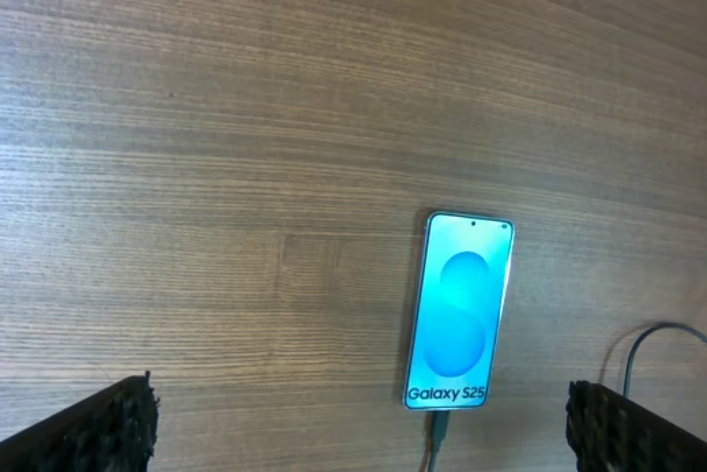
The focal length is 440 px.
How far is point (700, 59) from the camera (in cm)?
37.4
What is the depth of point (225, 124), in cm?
26.8
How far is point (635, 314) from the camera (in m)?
0.390
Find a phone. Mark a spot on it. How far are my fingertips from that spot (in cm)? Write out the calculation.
Where the fingertips would meet: at (365, 403), depth ≈ 9.5 cm
Phone: at (467, 240), depth ≈ 31.8 cm
Forward = object depth − fingertip depth = 31.8 − 9.5 = 22.3 cm
Right of the fingertips ≈ 7.1 cm
Down from the fingertips ≈ -3.8 cm
Total distance = √(forward² + right² + down²) = √(22.3² + 7.1² + (-3.8)²) = 23.7 cm
